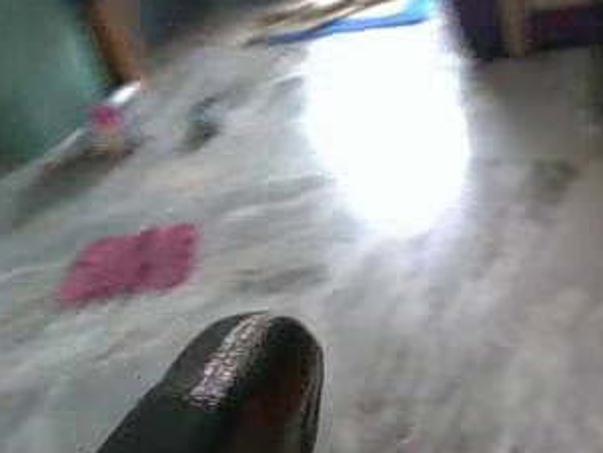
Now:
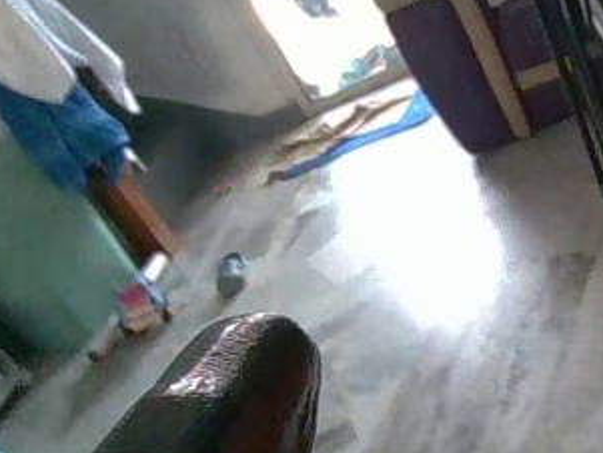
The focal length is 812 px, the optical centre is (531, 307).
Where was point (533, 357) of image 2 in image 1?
[510, 241]
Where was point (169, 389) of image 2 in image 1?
on the gripper
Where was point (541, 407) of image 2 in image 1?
[513, 281]
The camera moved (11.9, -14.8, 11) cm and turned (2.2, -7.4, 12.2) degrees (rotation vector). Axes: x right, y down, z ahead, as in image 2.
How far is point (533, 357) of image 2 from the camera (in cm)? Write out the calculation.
Same point in image 1: (510, 241)
Lens distortion: small
With the camera's turn undone = (510, 241) rotated by (-2.2, 7.4, -12.2) degrees = (604, 267)
Parallax in y = 267 - 357 = -90 px
Pixels from centre = 267 - 307 = -40 px
Depth = (focal length × move down - pixels from centre × move ahead) / parallax = (812 × (-14.8) - (-40) × 11) / (-90) = (-12017.6 - (-440)) / (-90) = -11577.6 / (-90) = 128.6 cm
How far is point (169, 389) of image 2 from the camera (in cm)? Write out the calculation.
Same point in image 1: it moves with the camera, so can't triangulate
Depth ≈ 7.6 cm
